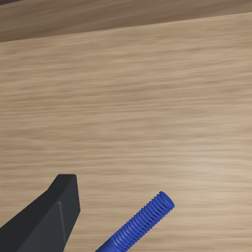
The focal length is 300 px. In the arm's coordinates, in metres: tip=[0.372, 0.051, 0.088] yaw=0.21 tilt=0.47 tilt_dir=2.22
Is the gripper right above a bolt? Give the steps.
Bolt: pixel (128, 233)
Where the gripper would land: (201, 183)
Gap right in the picture ≈ -0.038 m
Gap up in the picture ≈ -0.025 m
Picture right, in the arm's axes = (cos(yaw), sin(yaw)) = (cos(0.21), sin(0.21)) = (0.978, 0.208)
Picture up, in the arm's axes = (-sin(yaw), cos(yaw)) = (-0.208, 0.978)
Move = gap right * picture right + gap up * picture up = -0.038 * (0.978, 0.208) + (-0.025) * (-0.208, 0.978) = (-0.032, -0.032) m
New position = tip + move = (0.372, 0.051) + (-0.032, -0.032) = (0.340, 0.019) m
Length of the move = sqrt((-0.032)^2 + (-0.032)^2) = 0.045 m
Lined up (within 0.02 m)? 0.045 >= 0.02, so no
